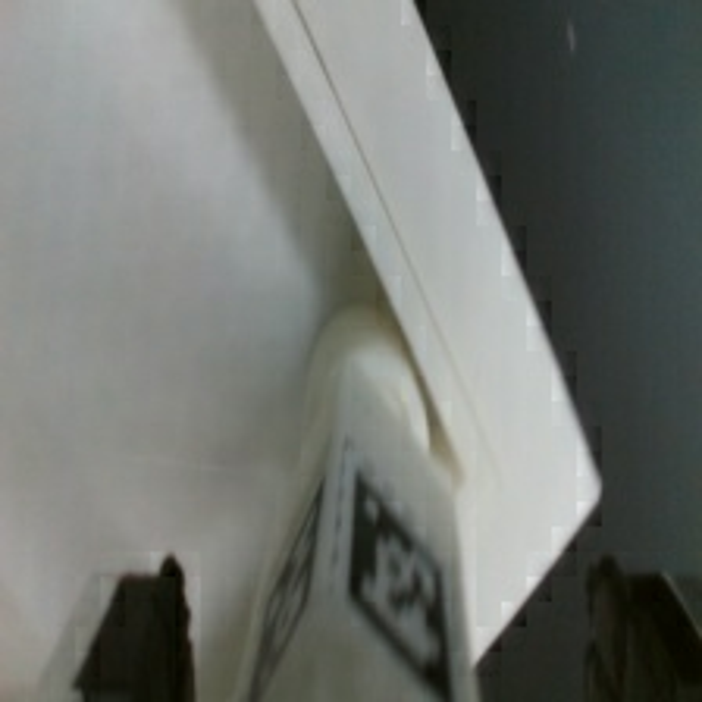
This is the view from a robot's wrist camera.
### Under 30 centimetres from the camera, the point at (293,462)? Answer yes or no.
Yes

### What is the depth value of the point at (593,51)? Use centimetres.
14.5 centimetres

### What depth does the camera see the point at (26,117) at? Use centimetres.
13.4 centimetres

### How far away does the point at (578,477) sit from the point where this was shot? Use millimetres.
134 millimetres

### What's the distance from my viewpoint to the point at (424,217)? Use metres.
0.119 metres

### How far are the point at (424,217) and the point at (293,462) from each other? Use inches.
2.5 inches

